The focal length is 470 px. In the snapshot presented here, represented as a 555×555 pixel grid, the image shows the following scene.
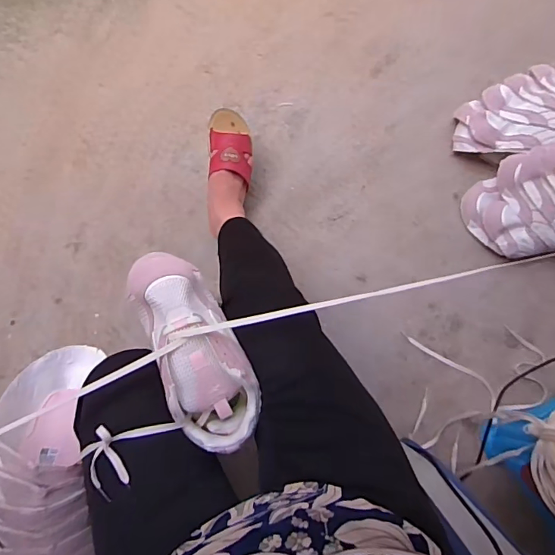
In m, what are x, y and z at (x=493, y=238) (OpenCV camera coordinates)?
(0.426, -0.077, 0.918)

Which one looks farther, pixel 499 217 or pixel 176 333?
pixel 499 217

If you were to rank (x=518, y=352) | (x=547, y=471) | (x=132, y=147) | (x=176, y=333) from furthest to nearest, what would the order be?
(x=132, y=147), (x=518, y=352), (x=547, y=471), (x=176, y=333)

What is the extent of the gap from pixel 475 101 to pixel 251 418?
2.722ft

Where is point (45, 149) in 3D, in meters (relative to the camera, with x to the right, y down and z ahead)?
(-0.499, -0.274, 1.002)

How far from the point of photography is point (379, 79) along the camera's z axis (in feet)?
3.459

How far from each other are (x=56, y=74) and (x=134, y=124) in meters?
0.222

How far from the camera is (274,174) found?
1.004 m

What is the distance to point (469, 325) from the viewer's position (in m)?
0.916

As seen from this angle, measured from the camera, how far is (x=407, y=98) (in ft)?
3.412

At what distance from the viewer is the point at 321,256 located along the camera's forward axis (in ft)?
3.128

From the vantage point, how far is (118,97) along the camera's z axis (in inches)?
41.07

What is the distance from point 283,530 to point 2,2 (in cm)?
129.1

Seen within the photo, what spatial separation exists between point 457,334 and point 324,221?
347 millimetres

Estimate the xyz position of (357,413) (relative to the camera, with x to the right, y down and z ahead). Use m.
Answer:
(0.099, 0.169, 0.580)

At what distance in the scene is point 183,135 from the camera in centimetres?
101.2

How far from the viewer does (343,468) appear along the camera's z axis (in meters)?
0.566

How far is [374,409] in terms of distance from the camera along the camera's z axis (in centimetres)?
57.8

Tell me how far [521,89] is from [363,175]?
35.2 centimetres

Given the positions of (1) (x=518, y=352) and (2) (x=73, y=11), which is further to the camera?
(2) (x=73, y=11)

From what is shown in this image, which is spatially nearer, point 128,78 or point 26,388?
point 26,388

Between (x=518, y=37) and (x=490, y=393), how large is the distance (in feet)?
2.579

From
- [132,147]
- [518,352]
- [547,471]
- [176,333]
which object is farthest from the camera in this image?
[132,147]
